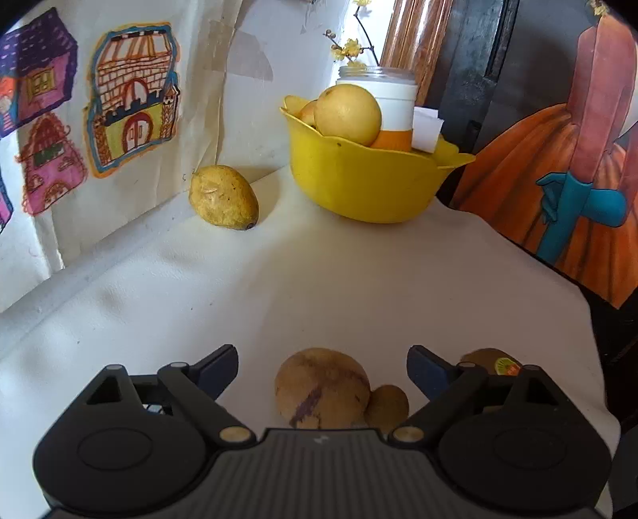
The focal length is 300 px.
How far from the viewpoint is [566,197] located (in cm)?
46.6

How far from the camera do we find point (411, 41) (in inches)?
11.49

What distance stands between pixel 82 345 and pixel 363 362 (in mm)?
194

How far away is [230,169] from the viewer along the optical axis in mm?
247

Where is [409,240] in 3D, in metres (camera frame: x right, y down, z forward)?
(0.095, -0.040, 0.313)

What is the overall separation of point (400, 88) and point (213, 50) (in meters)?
0.173

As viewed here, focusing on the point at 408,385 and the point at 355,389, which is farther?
the point at 408,385

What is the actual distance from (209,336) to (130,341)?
5.6 cm

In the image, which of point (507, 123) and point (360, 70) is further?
point (507, 123)

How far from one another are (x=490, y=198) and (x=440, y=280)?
42.8cm

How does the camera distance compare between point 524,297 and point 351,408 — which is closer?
point 351,408

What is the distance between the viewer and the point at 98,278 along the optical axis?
18.7cm

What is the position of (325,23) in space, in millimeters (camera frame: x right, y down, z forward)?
(4, -318, 270)

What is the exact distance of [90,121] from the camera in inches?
4.87

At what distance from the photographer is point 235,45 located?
202 millimetres

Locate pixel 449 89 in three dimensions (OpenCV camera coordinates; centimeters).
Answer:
(26.2, -38.4, 47.5)

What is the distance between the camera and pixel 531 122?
0.426 meters

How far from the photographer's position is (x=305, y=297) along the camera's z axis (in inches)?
8.84

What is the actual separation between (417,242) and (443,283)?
61 millimetres

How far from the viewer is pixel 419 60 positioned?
12.02 inches

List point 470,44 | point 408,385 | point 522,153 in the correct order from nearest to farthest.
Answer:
point 408,385, point 470,44, point 522,153

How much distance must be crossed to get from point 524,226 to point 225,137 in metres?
0.630

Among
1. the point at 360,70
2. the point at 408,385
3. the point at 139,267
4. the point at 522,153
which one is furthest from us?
the point at 522,153
